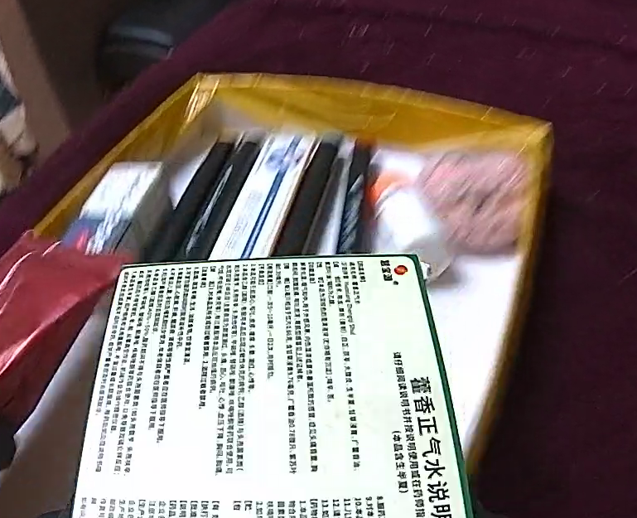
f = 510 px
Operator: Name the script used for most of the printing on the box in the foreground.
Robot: Chinese characters
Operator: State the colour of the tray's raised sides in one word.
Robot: Yellow
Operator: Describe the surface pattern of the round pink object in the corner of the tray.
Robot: It has a mottled, uneven pattern of lighter and darker pink patches.
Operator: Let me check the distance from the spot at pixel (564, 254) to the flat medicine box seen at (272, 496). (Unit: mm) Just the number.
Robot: 211
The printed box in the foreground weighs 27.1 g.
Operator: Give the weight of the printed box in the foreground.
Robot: 27.1 g
